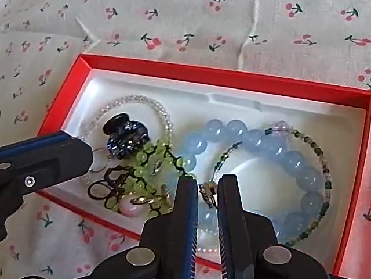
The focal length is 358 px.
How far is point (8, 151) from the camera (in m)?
0.155
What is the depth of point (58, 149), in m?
0.158
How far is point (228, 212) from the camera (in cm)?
9.5
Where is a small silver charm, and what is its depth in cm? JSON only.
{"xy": [207, 196], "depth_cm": 17.0}
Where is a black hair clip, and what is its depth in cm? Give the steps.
Pixel: (122, 137)
Opposite edges: (107, 148), (140, 121)
Span in the image = √((140 − 107)² + (148 − 121)²) = 43 px
Actual span ≈ 2.3 cm
Distance from the camera = focal length × actual span ÷ span in the image = 358 × 2.3 ÷ 43 = 19.1 cm
